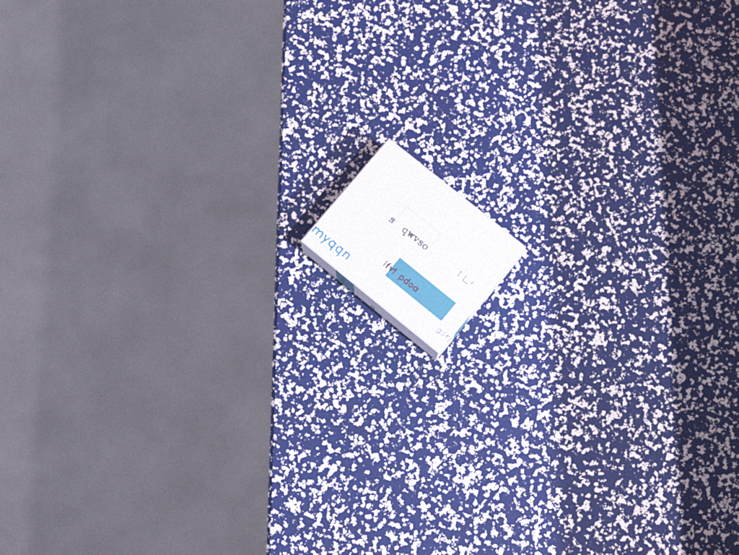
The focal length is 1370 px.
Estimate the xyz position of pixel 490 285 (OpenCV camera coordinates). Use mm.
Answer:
(59, 4, 675)

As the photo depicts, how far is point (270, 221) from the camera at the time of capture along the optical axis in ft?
4.611

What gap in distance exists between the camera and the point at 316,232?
0.680m

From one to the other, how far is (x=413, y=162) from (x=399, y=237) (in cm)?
3.9

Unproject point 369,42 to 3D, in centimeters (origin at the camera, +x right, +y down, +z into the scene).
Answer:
(0.0, -12.4, 72.8)

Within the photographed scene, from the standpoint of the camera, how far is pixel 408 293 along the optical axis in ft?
2.211

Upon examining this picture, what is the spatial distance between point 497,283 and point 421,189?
6.1cm

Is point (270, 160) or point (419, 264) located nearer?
point (419, 264)

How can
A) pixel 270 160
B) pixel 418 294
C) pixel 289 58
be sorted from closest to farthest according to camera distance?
1. pixel 418 294
2. pixel 289 58
3. pixel 270 160

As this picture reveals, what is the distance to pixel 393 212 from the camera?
68.2cm

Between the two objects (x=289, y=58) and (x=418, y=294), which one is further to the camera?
(x=289, y=58)

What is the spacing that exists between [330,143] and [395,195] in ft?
0.180

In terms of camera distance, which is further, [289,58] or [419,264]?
[289,58]

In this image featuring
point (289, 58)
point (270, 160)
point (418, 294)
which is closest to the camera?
point (418, 294)

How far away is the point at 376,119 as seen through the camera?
2.359ft

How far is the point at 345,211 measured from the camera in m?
0.682

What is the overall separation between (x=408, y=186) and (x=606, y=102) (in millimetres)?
121

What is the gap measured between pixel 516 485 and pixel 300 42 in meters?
0.257

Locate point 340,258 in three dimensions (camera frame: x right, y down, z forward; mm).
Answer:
(-14, -9, 678)

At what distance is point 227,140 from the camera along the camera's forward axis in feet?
4.668

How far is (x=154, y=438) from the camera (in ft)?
4.467

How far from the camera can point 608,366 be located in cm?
69.3

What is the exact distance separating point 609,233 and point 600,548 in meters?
0.159
